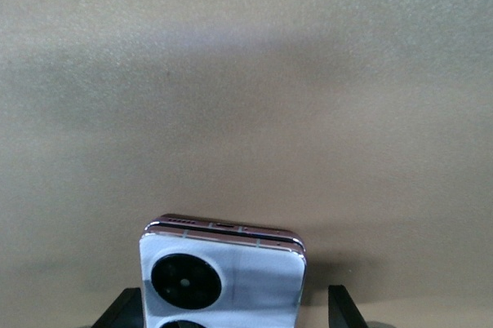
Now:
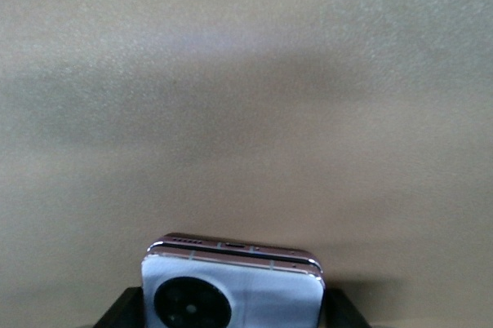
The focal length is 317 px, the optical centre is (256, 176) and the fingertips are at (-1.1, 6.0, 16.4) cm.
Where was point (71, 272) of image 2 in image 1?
[74, 249]
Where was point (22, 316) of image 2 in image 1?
[31, 290]
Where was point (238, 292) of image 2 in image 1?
[228, 267]
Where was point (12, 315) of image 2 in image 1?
[21, 290]
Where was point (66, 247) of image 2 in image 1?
[70, 226]
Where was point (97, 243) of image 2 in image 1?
[99, 223]
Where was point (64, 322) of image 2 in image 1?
[70, 296]
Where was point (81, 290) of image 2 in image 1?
[84, 266]
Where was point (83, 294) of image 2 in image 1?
[86, 270]
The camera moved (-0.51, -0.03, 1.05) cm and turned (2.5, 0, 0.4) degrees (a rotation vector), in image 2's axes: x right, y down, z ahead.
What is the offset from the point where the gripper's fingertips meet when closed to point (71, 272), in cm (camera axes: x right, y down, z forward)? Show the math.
In image 1: (74, 249)
Lens distortion: small
With the camera's turn undone = (74, 249) rotated by (-2.5, 0, -0.4) degrees = (73, 265)
Parallax in y = 265 - 272 = -7 px, too small to triangulate
Depth ≈ 15.2 cm
Right of the camera = (x - centre x) · depth / focal length = (71 - 256) · 15.2 / 317 = -8.9 cm
Down from the camera = (y - centre y) · depth / focal length = (272 - 176) · 15.2 / 317 = 4.6 cm
From the fingertips = (right, down, depth) - fingertips = (-8.9, 4.6, 15.2) - (-1.1, 6.0, 16.4) = (-7.8, -1.4, -1.2) cm
If I closed now, would that point be between the fingertips? no
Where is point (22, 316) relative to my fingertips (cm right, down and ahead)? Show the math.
In image 1: (31, 290)
Lens distortion: small
With the camera's turn undone = (31, 290) rotated by (-2.5, 0, -0.4) degrees = (28, 307)
Parallax in y = 307 - 316 = -9 px, too small to triangulate
Depth ≈ 16.7 cm
Right of the camera ≈ -12.5 cm
Down from the camera ≈ 7.5 cm
From the fingertips = (right, down, depth) - fingertips = (-12.5, 7.5, 16.7) - (-1.1, 6.0, 16.4) = (-11.4, 1.5, 0.3) cm
If I closed now, would that point be between the fingertips? no
